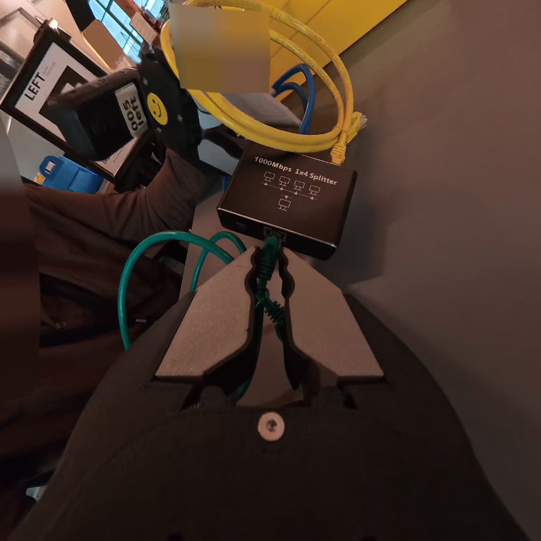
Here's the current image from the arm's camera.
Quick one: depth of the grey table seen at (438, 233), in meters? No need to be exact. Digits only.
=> 0.14
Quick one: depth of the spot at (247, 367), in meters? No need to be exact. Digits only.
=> 0.07
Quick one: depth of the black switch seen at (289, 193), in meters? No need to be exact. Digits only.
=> 0.15
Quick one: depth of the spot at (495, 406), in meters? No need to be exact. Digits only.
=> 0.10
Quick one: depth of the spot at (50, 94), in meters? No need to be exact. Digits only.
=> 0.61
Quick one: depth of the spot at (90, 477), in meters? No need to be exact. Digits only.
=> 0.04
